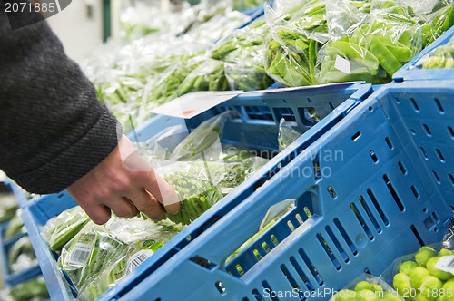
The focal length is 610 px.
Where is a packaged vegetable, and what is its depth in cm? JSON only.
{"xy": [90, 254], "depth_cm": 109.3}
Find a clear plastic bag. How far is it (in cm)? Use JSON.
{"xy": [370, 53], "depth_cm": 98.0}
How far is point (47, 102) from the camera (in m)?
0.853
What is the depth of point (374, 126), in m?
0.923
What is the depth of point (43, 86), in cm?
85.1
